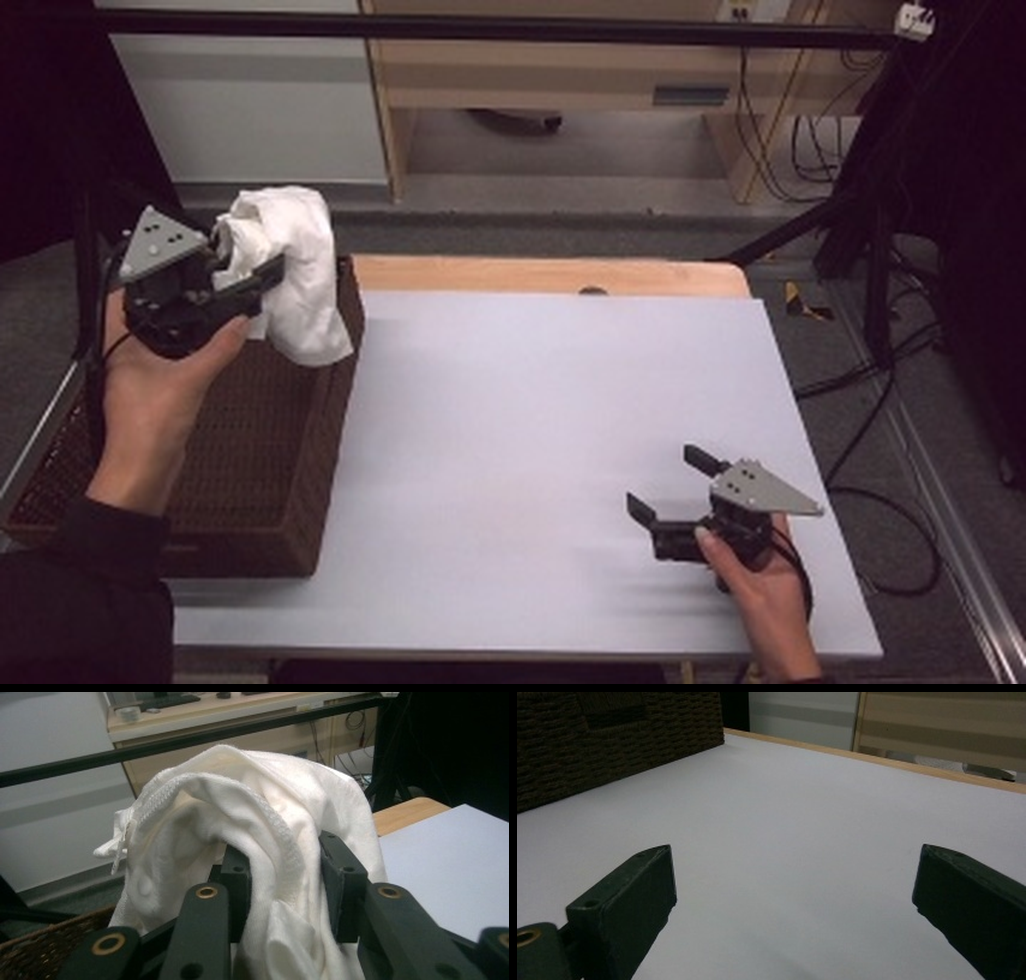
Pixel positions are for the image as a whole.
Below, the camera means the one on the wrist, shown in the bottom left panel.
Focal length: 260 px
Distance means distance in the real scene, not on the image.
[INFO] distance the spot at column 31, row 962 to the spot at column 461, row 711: 138.8 cm
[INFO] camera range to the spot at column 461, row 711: 98.1 cm
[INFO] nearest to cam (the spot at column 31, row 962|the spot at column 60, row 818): The spot at column 31, row 962
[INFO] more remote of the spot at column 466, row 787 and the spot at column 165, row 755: The spot at column 165, row 755
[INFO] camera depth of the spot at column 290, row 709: 136.3 cm
